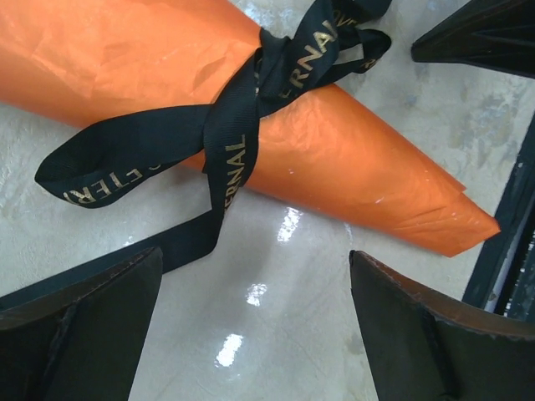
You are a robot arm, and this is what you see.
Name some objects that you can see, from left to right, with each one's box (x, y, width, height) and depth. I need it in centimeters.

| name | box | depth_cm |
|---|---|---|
| orange paper bouquet wrap | [0, 0, 499, 256] | 13.6 |
| black ribbon | [35, 0, 356, 275] | 15.1 |

